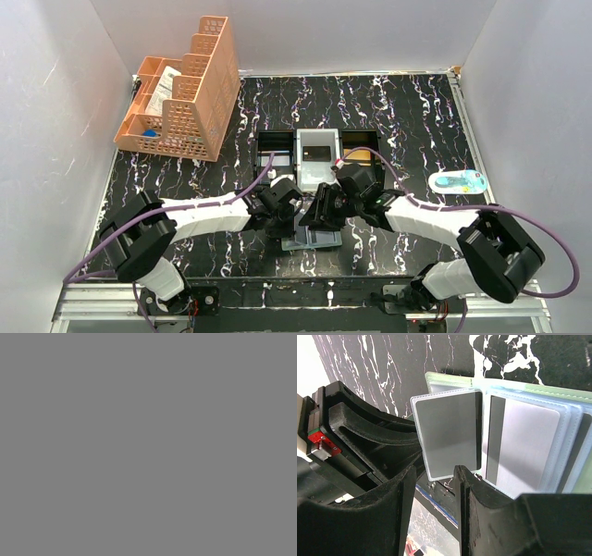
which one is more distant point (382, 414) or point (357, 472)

Point (382, 414).

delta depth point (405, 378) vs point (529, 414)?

Roughly 113 mm.

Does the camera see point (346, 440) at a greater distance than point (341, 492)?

No.

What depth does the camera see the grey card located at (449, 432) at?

Roughly 159 mm.

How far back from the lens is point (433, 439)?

Roughly 163 mm.

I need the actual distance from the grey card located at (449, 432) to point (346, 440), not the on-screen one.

Roughly 81 mm.

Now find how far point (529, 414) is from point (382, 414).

Roughly 120 mm.

